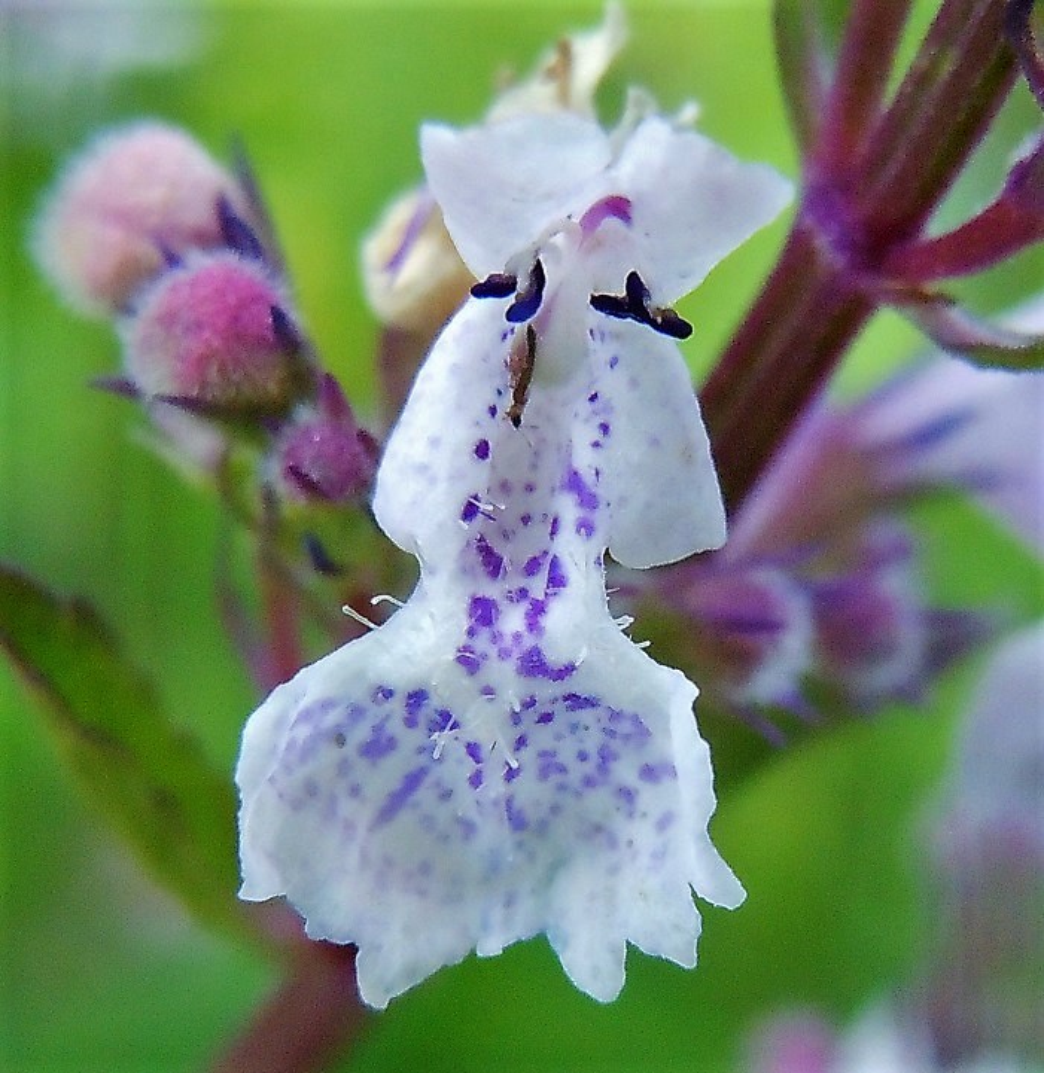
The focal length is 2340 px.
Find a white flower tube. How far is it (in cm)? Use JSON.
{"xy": [513, 591], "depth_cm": 2.9}
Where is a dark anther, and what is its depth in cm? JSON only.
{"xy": [641, 308], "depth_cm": 2.9}
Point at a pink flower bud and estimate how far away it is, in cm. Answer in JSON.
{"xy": [130, 213], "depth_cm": 3.5}
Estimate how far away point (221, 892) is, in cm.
3.7
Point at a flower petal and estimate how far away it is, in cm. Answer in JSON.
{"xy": [483, 808], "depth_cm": 2.9}
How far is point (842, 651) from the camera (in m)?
0.039
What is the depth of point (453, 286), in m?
0.034
